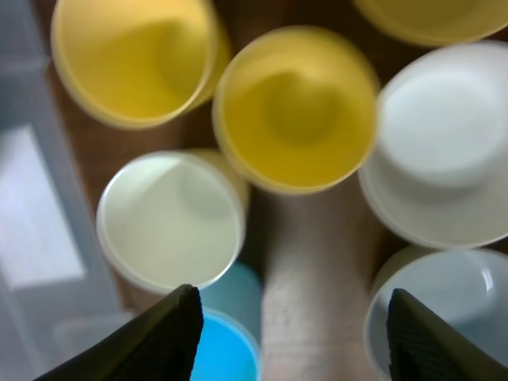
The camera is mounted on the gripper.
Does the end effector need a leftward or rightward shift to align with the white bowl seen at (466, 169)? Right.
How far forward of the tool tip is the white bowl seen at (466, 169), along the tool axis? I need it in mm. 156 millimetres along the approach axis.
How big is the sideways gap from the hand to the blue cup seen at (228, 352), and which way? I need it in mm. Roughly 44 millimetres left.
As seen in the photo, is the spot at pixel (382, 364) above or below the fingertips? The spot at pixel (382, 364) appears below the fingertips in the photo.
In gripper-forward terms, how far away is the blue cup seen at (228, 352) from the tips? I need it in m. 0.098 metres ahead.
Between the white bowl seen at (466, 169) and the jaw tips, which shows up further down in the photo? In the photo, the jaw tips appear further down.
